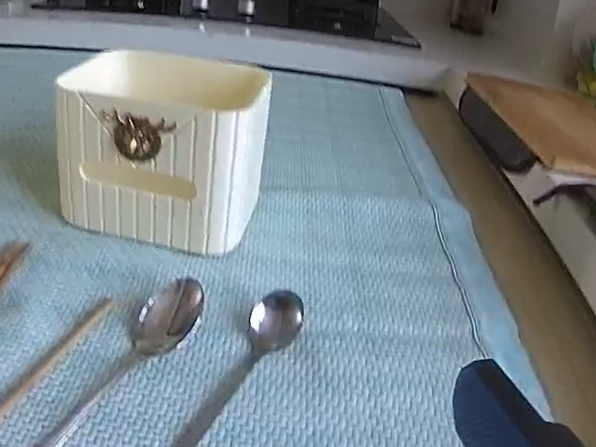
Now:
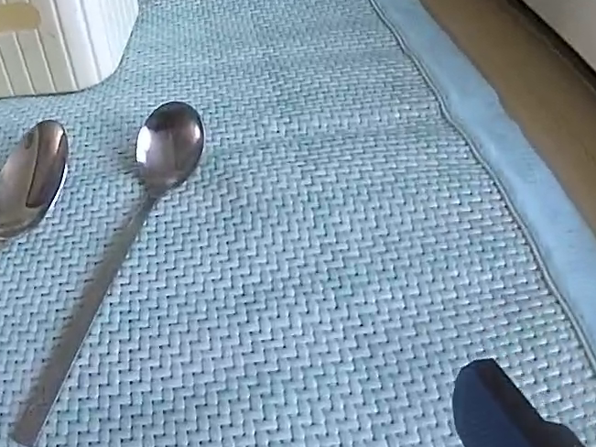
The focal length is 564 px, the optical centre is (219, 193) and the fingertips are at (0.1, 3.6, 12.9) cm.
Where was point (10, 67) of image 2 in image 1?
[158, 222]
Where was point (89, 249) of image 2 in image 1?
[207, 380]
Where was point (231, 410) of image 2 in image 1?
out of view
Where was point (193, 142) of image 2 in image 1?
[295, 323]
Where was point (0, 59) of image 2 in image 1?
[152, 213]
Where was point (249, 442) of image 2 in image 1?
out of view
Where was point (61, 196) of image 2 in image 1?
[190, 337]
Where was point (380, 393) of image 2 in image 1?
out of view
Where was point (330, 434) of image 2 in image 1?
out of view
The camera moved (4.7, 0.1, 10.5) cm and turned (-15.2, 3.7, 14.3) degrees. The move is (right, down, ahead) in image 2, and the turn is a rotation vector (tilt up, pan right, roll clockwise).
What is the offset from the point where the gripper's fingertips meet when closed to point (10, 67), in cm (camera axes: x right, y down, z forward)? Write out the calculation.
Match in image 1: (158, 222)
Lens distortion: too large to triangulate
Depth ≈ 33.1 cm
Right of the camera ≈ -13.1 cm
Down from the camera ≈ -7.9 cm
From the fingertips = (right, down, depth) - fingertips = (-13.1, -7.9, 33.1) - (0.1, 3.6, 12.9) = (-13.2, -11.5, 20.2) cm
Is that point where the fingertips would close? no
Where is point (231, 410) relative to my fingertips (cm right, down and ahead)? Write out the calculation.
Match in image 1: out of view, so can't triangulate
Depth ≈ 18.8 cm
Right of the camera ≈ 0.4 cm
Down from the camera ≈ 7.6 cm
From the fingertips = (right, down, depth) - fingertips = (0.4, 7.6, 18.8) - (0.1, 3.6, 12.9) = (0.3, 4.0, 5.9) cm
Is that point where the fingertips would close? no
